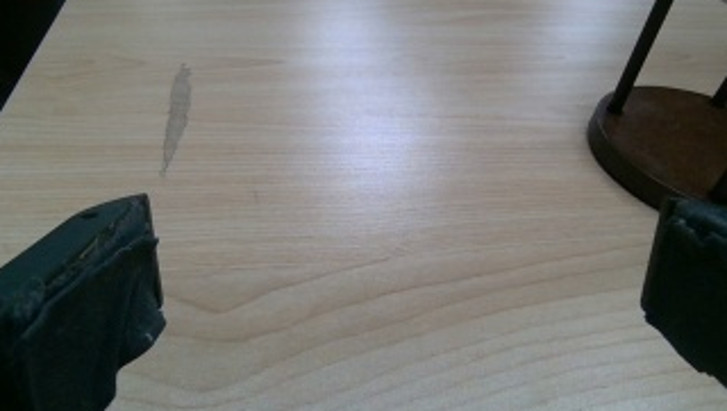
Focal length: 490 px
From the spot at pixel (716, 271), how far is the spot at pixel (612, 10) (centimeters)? About 38.5 centimetres.
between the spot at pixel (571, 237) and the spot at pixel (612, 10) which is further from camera The spot at pixel (612, 10).
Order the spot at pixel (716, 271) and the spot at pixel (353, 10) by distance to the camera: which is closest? The spot at pixel (716, 271).
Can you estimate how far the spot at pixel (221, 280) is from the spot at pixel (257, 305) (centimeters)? About 1.6 centimetres.
